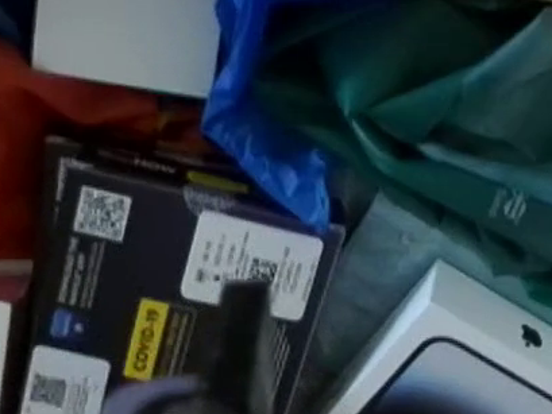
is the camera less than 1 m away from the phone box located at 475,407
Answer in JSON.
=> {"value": true}
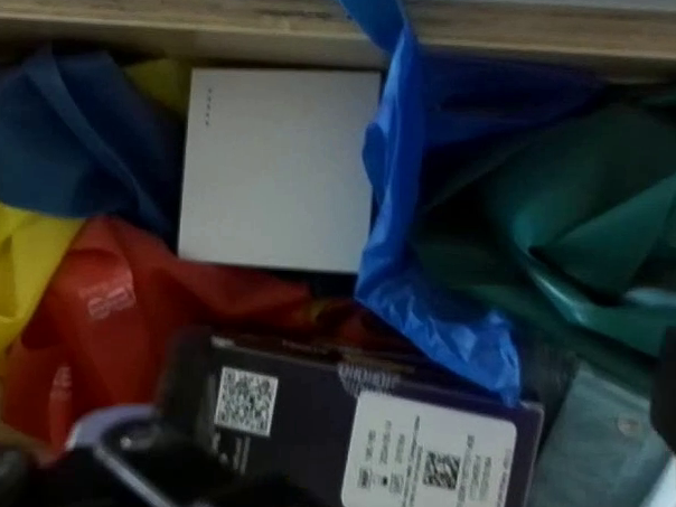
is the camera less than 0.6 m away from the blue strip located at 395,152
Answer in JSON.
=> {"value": true}
